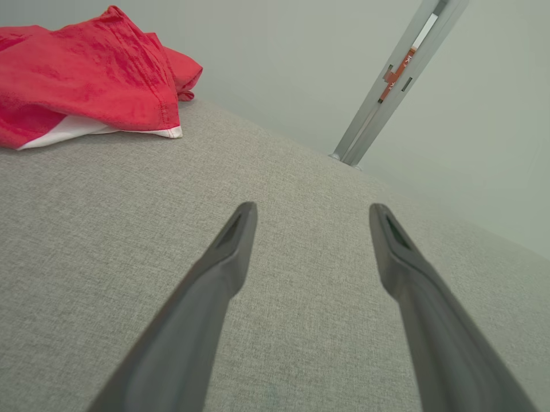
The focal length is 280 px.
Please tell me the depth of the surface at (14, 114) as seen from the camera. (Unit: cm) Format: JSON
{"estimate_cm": 22.8}

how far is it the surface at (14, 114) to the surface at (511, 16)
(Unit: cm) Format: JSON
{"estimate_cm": 81.4}

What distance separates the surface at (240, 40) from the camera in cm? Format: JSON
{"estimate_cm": 63.2}

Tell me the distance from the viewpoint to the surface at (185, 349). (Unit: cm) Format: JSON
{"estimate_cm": 6.2}

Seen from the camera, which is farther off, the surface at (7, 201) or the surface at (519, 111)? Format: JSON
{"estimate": "surface at (519, 111)"}

